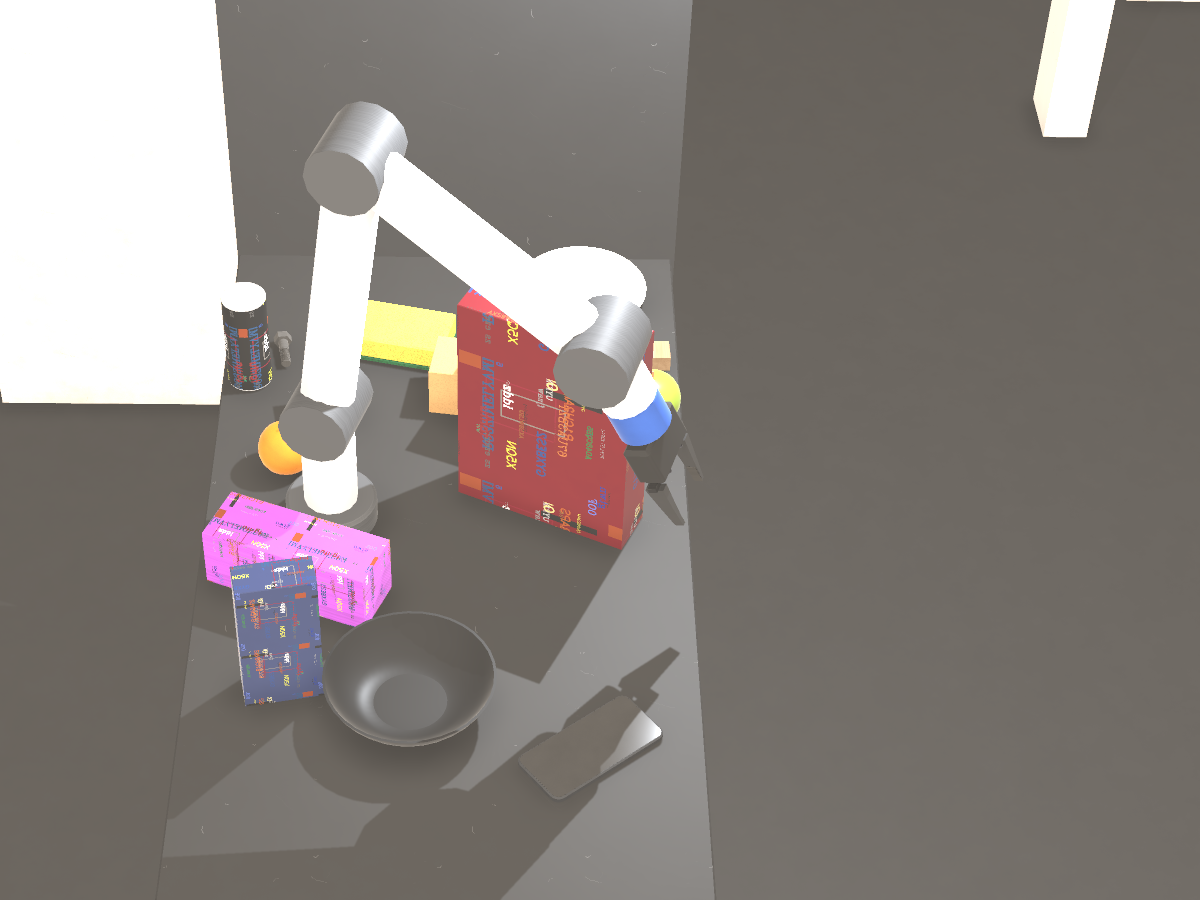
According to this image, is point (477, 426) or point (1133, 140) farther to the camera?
point (1133, 140)

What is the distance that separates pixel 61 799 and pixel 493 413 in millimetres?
1269

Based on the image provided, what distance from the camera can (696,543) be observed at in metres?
4.053

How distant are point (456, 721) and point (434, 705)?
0.037 meters

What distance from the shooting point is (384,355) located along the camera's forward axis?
2975 millimetres

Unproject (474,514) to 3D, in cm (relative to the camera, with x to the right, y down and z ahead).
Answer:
(-14.4, 7.4, 280.3)

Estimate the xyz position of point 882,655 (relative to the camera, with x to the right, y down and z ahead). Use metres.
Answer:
(0.451, 0.328, 3.887)

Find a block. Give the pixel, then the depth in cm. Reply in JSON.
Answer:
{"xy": [661, 356], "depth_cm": 297.9}

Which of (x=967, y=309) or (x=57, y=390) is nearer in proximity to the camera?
(x=57, y=390)

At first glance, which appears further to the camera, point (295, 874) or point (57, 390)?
point (57, 390)

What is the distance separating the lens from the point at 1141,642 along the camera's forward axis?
392.6cm

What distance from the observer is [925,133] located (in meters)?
4.906

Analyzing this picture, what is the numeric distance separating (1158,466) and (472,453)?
183.0 cm

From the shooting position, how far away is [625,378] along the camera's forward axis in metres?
2.403

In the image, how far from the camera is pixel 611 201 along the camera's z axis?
10.365 feet

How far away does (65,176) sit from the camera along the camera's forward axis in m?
3.903

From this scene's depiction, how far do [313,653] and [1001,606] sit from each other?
1714 mm

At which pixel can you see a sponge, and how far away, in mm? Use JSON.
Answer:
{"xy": [404, 334], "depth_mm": 2972}

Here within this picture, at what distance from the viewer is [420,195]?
240.0 cm
